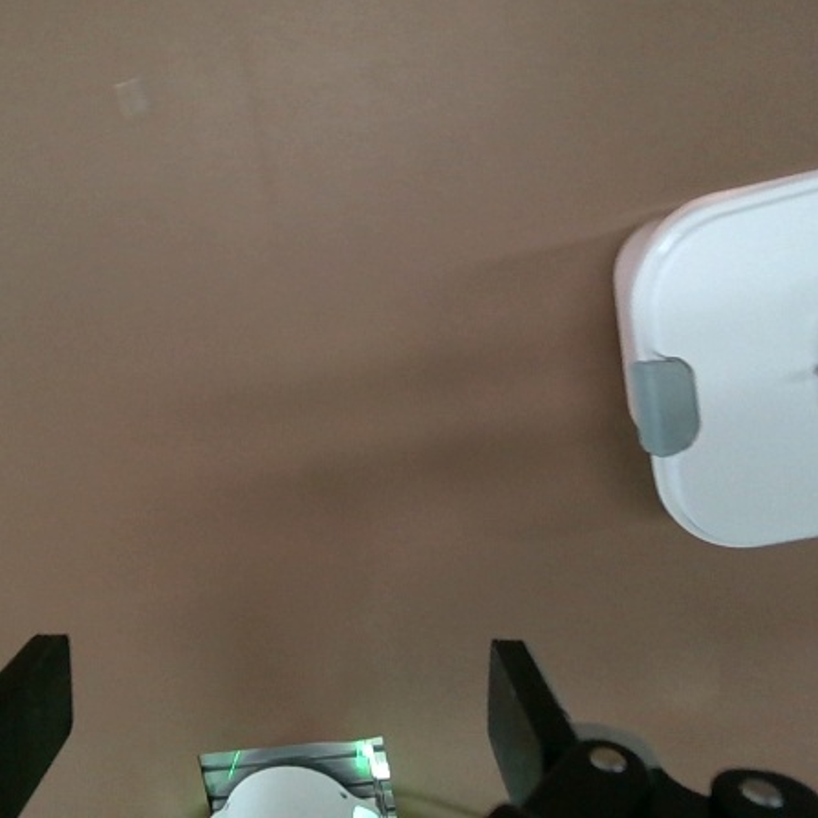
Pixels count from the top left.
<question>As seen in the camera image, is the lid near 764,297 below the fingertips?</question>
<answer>no</answer>
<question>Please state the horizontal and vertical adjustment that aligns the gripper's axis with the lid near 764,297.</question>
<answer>right: 28.3 cm, then up: 9.4 cm</answer>
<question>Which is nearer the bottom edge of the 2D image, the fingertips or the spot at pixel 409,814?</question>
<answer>the spot at pixel 409,814</answer>
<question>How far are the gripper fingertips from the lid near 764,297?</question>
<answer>around 41.3 cm</answer>
